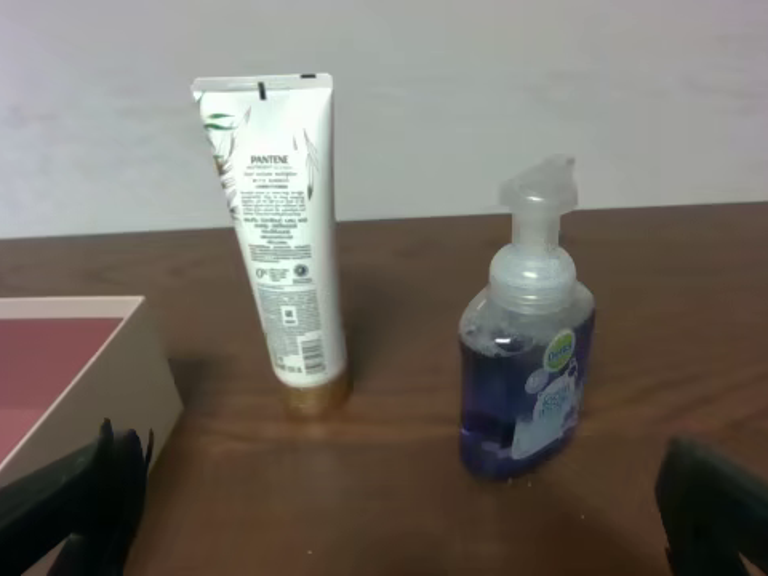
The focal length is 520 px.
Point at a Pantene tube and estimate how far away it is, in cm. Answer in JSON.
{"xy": [268, 117], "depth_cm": 26.3}
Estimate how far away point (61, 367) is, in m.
0.339
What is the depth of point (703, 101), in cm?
55.4
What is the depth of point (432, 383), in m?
0.369
